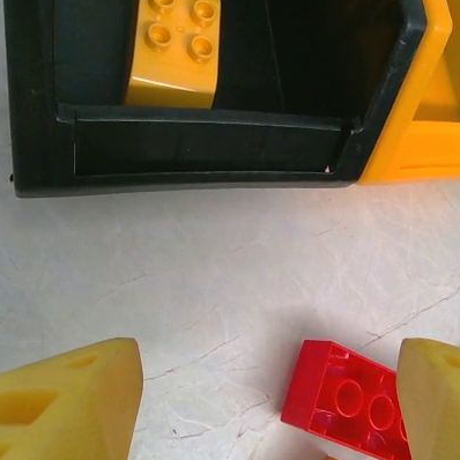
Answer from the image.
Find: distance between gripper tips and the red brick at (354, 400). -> 9.1 centimeters.
